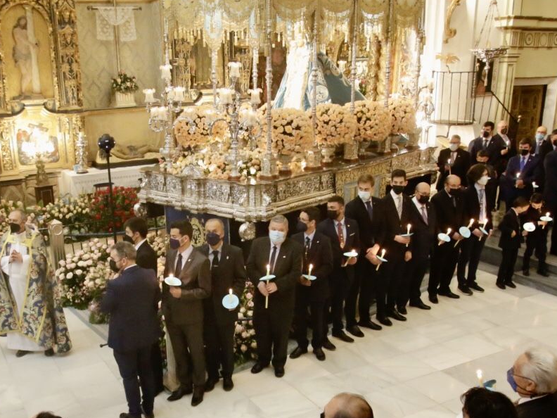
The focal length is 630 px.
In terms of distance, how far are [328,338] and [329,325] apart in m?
0.18

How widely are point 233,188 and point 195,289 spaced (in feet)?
8.98

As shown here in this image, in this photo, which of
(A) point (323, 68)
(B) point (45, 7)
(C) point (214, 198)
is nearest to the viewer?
(C) point (214, 198)

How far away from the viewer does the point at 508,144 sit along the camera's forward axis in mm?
11336

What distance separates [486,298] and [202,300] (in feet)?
14.9

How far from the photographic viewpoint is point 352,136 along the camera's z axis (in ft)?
31.4

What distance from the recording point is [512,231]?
8.71 metres

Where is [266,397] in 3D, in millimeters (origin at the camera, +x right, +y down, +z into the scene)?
(-120, 1806, 5890)

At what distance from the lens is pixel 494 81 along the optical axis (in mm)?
14663

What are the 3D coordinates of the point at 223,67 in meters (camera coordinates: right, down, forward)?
(-1.27, -3.02, 14.44)

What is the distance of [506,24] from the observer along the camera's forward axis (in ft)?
47.2

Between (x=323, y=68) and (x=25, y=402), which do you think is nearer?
(x=25, y=402)

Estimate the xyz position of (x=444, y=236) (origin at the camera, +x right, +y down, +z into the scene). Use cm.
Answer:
(196, 38, 791)

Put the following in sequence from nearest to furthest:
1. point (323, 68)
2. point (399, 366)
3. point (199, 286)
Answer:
point (199, 286) → point (399, 366) → point (323, 68)

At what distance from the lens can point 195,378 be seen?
18.9 ft

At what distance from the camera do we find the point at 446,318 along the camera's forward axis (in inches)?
312

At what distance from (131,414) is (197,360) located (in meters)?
0.79

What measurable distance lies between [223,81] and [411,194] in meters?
6.98

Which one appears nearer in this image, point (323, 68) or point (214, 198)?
point (214, 198)

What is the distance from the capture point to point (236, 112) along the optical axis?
819cm

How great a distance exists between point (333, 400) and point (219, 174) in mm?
6012

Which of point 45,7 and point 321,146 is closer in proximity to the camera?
point 321,146

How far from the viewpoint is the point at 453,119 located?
47.8 ft
